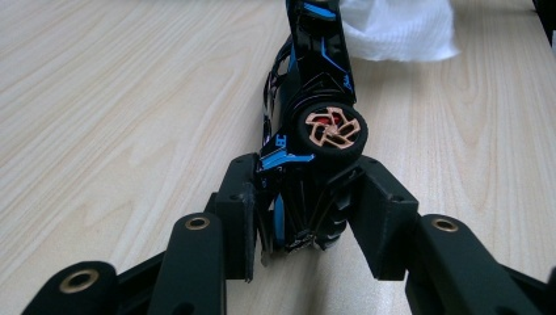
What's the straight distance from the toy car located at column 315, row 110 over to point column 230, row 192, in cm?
3.4cm
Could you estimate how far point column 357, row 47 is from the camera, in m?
0.191m
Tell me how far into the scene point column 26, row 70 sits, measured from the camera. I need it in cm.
20.6cm
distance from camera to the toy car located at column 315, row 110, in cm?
8.3cm
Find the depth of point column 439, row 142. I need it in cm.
16.8cm
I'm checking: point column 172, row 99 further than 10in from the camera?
No
